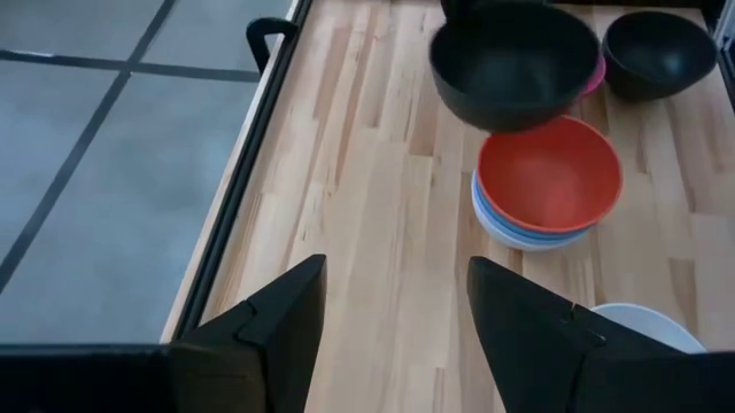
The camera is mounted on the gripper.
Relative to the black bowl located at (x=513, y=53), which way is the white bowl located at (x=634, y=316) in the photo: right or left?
Right
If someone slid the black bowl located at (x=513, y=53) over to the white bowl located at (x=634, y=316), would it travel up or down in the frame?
Down
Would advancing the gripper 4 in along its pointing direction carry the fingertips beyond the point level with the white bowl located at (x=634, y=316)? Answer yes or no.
No
